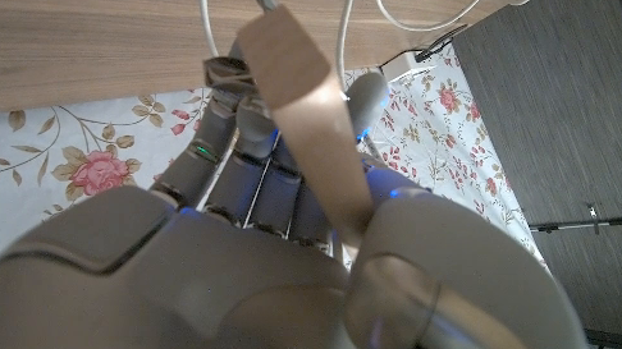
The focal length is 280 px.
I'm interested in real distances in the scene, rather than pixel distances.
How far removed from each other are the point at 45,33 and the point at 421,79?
87.0 centimetres

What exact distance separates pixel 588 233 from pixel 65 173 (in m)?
2.24

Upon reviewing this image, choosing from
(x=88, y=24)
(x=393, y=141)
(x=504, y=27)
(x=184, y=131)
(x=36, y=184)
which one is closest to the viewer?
(x=88, y=24)

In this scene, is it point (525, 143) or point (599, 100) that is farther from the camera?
point (525, 143)

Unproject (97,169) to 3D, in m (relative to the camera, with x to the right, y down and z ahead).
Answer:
(-0.276, -0.006, 0.338)

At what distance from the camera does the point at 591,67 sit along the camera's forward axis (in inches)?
59.94

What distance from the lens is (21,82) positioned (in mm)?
249

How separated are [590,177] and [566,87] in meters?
0.44

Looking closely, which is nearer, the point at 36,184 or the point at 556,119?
the point at 36,184

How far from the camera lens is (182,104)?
41.8 centimetres

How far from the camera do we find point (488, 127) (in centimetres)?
188.0

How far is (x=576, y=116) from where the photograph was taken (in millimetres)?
1608

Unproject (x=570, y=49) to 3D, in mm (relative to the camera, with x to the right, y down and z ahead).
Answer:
(1265, -576, 1554)

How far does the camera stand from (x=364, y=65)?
2.293ft

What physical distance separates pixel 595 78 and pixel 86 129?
2.06 meters

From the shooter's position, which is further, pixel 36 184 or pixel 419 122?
pixel 419 122

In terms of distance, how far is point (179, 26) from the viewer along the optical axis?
0.27m

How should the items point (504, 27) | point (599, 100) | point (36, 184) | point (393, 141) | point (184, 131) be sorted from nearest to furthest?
1. point (36, 184)
2. point (184, 131)
3. point (393, 141)
4. point (599, 100)
5. point (504, 27)

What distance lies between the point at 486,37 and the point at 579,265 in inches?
50.12

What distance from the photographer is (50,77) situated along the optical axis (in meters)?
0.26

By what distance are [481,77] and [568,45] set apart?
374 millimetres

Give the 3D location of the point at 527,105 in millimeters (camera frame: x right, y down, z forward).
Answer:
(1188, -357, 1724)

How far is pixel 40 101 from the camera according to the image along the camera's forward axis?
0.29 m
